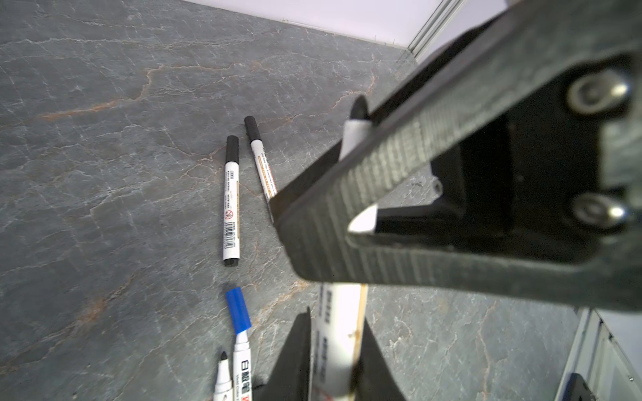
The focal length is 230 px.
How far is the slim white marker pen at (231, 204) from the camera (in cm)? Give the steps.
True span: about 13.7 cm
Edges: (231, 135), (231, 266)
Span in the image = 266 - 135 = 131 px
Depth = focal length * true span / span in the image = 230 * 13.7 / 131 = 24.1 cm
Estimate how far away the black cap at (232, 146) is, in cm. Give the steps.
True span: about 3.0 cm
Edges: (232, 161), (233, 135)
Span in the image = sqrt((233 - 232)^2 + (161 - 135)^2) = 26 px
Depth = focal length * true span / span in the image = 230 * 3.0 / 26 = 26.5 cm
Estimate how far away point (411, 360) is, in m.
0.259
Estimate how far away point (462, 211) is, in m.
0.078
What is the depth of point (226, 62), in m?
0.316
